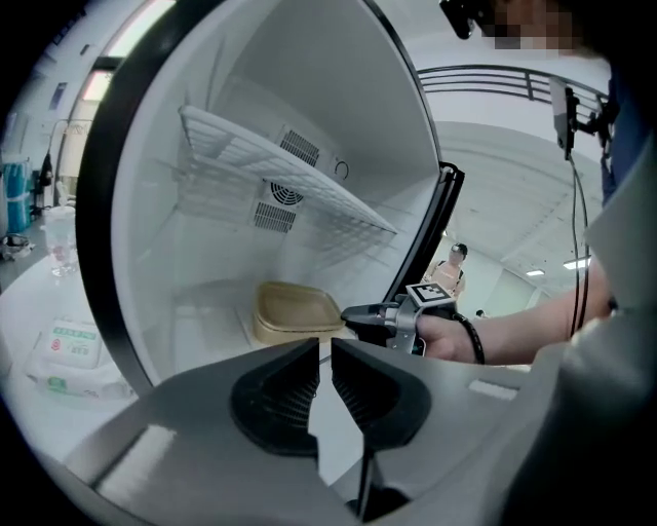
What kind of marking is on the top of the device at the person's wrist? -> A black and white square marker
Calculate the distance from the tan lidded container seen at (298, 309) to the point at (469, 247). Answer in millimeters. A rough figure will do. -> Around 6075 mm.
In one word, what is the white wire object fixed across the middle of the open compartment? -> Shelf
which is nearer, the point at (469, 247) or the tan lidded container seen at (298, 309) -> The tan lidded container seen at (298, 309), it seems.
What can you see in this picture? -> A small open white fridge with a wire shelf and a tan container inside, while a person's arm with a gripper device reaches in from the right.
